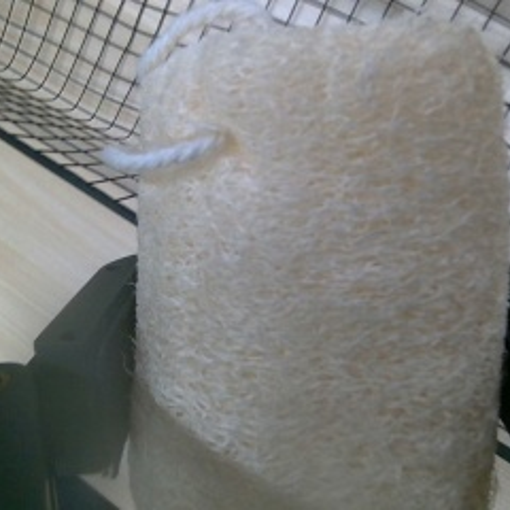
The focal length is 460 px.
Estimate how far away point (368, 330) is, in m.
0.063
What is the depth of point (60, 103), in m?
0.260
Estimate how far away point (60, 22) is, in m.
0.253
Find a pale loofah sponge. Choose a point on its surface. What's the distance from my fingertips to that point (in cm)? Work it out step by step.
Where the fingertips would meet: pixel (299, 281), depth ~ 11.2 cm
Pale loofah sponge: pixel (324, 232), depth ~ 6.1 cm
Ahead = object depth - fingertip depth = 6.1 - 11.2 = -5.1 cm
Right of the fingertips ~ -0.1 cm
Down from the fingertips ~ -0.9 cm
Straight-line distance = sqrt(ahead**2 + right**2 + down**2) = sqrt((-5.1)**2 + (-0.1)**2 + (-0.9)**2) = 5.2 cm
